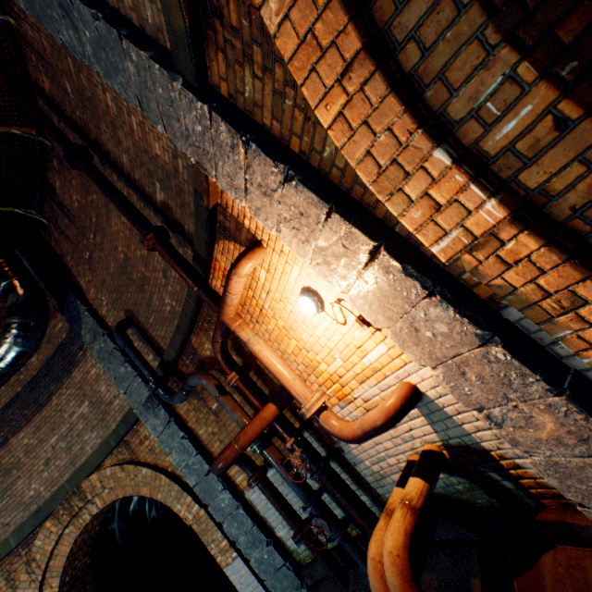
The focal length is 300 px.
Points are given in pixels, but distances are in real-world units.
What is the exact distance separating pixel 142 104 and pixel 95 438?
6.82m

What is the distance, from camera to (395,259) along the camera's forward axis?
170cm

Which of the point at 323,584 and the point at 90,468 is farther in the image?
the point at 90,468

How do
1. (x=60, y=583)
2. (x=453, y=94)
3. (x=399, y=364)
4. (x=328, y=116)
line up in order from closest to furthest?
(x=453, y=94) → (x=328, y=116) → (x=399, y=364) → (x=60, y=583)

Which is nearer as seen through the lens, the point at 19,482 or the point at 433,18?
the point at 433,18

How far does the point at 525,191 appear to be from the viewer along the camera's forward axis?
1.17m

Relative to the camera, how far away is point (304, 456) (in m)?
3.76

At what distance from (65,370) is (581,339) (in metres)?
8.76

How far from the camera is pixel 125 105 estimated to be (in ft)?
11.6

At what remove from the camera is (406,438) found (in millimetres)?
3070

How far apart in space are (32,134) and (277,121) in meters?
6.49

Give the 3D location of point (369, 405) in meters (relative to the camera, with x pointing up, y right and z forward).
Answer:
(-1.19, 0.80, 3.22)

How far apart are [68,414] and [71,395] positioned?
1.41 feet

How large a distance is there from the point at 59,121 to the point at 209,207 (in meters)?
4.37

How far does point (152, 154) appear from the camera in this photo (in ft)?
12.1

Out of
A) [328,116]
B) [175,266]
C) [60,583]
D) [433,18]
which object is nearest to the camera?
[433,18]

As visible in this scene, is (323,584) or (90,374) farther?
(90,374)

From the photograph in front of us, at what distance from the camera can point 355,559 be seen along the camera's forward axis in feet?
12.8

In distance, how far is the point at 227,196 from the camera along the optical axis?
3057 mm

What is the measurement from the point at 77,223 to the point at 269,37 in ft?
21.1

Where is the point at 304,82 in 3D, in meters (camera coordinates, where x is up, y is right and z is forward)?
(1.02, 0.04, 1.42)

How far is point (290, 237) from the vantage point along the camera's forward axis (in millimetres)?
2326

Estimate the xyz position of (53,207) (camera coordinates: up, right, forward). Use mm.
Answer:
(1969, -5412, 6598)
